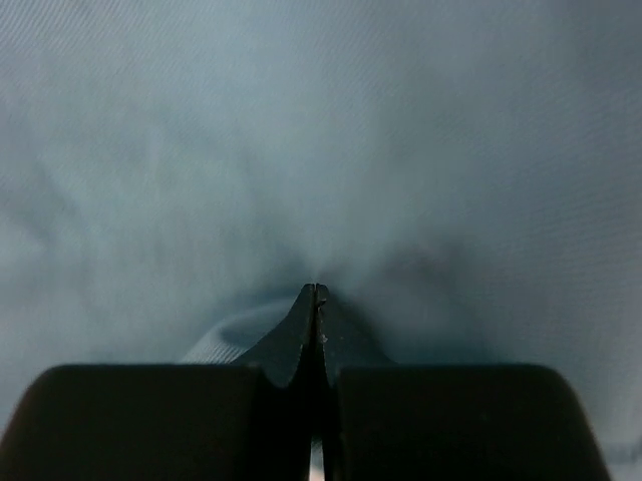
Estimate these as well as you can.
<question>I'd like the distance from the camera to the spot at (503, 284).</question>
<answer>12.1 cm</answer>
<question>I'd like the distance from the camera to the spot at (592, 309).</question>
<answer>11.3 cm</answer>
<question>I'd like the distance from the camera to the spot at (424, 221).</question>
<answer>12.5 cm</answer>
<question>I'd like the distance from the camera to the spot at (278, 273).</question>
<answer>14.1 cm</answer>
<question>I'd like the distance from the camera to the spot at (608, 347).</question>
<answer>11.2 cm</answer>
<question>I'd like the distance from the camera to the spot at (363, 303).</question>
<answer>13.2 cm</answer>
